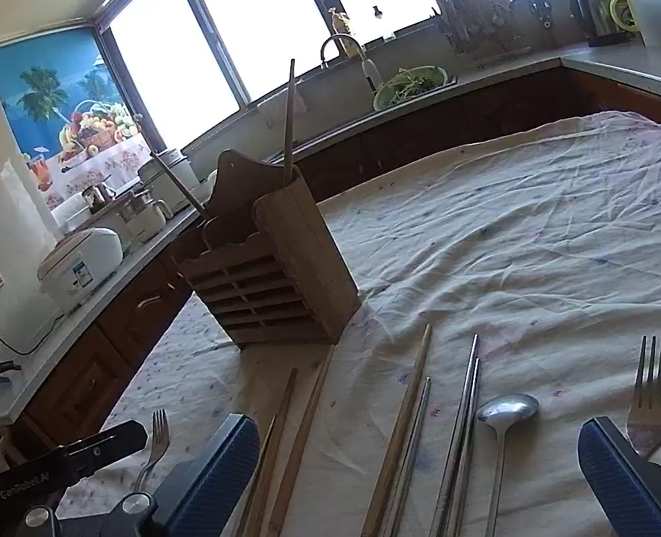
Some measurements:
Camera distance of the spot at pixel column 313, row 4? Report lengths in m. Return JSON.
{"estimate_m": 1.782}

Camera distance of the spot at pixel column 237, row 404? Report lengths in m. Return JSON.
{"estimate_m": 0.347}

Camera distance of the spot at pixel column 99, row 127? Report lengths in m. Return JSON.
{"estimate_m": 2.007}

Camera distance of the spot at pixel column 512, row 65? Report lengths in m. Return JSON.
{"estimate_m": 1.130}

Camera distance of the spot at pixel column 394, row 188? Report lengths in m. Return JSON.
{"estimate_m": 0.599}

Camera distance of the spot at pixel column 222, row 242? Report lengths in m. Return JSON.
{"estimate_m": 0.360}

